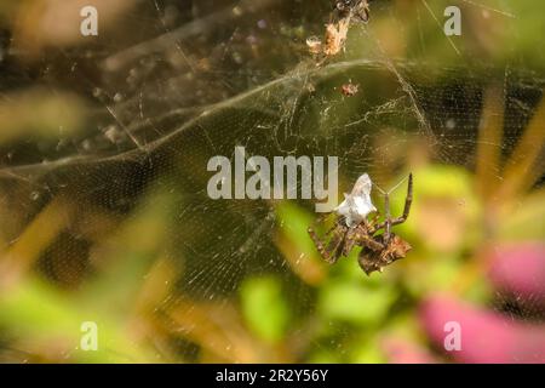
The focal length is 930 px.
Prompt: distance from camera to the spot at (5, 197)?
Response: Approx. 17.0 cm.

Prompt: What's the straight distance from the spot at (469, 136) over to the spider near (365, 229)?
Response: Approx. 2.8 cm.

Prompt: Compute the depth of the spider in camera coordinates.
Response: Approx. 16.0 cm.

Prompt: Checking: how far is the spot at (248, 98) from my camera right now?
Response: Approx. 17.2 cm.

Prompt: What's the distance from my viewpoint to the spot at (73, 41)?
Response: Approx. 16.8 cm.

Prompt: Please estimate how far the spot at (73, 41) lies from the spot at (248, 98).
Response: Approx. 3.3 cm.

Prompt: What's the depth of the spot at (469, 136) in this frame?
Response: Approx. 17.0 cm.

